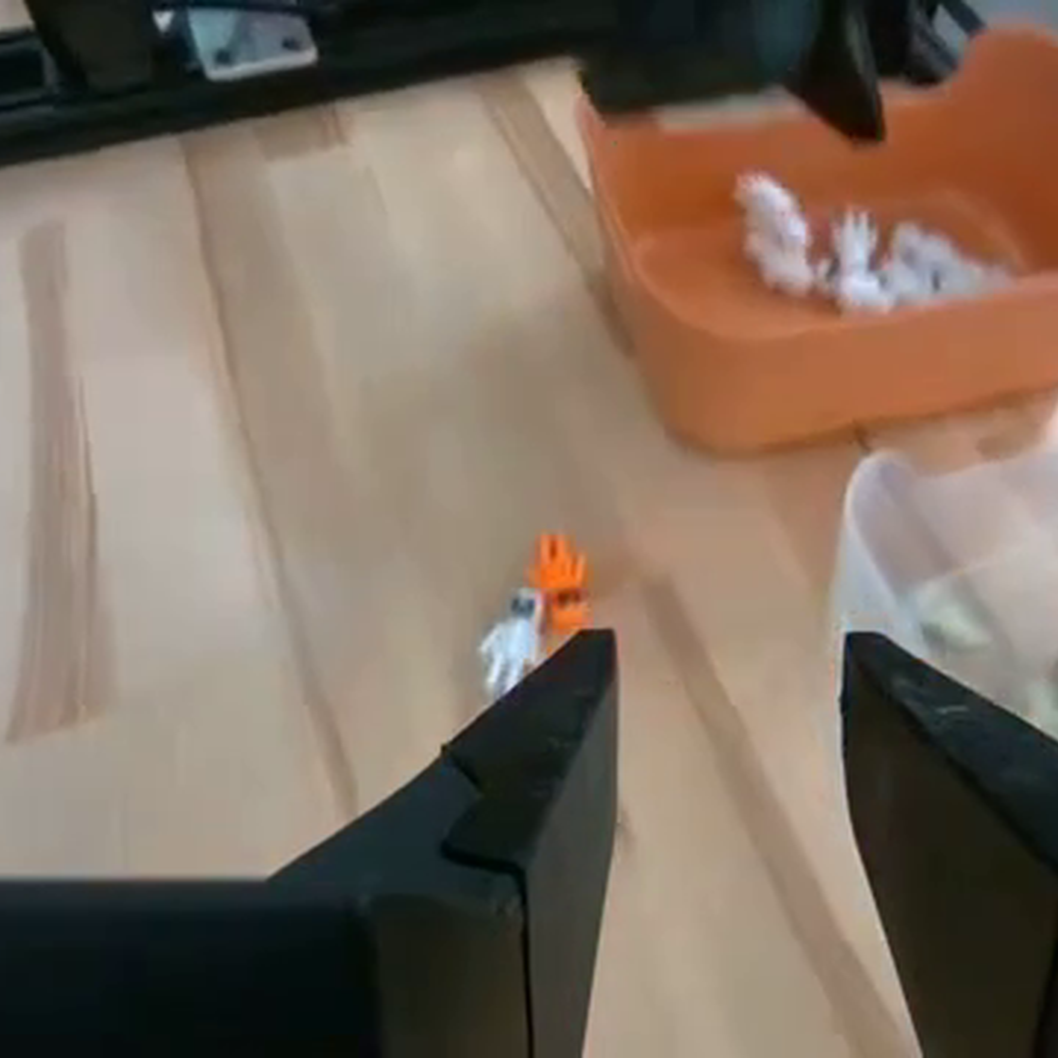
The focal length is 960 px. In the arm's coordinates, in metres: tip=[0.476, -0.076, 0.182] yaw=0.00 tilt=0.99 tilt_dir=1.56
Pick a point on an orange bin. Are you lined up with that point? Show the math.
Orange bin: at (900, 254)
Going straight down, the gripper lands at: (683, 992)
Offset right in the picture ~ 0.095 m
Offset up in the picture ~ 0.282 m
Picture right, in the arm's axes = (cos(yaw), sin(yaw)) = (cos(0.00), sin(0.00)) = (1.000, 0.000)
Picture up, in the arm's axes = (-sin(yaw), cos(yaw)) = (0.000, 1.000)
Move = offset right * picture right + offset up * picture up = 0.095 * (1.000, 0.000) + 0.282 * (0.000, 1.000) = (0.095, 0.282) m
New position = tip + move = (0.476, -0.076) + (0.095, 0.282) = (0.571, 0.206) m
Length of the move = sqrt(0.095**2 + 0.282**2) = 0.298 m
Lined up (within 0.02 m)? 0.298 >= 0.02, so no
